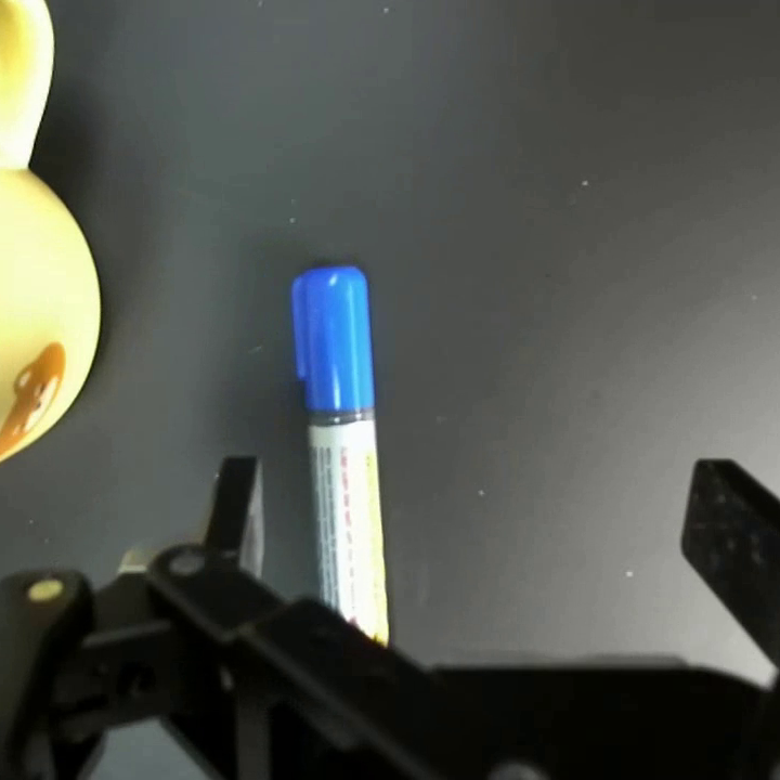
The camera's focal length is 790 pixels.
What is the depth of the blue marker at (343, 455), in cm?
21.0
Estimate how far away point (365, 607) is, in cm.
21.1
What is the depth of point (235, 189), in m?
0.213
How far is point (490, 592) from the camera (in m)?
0.225
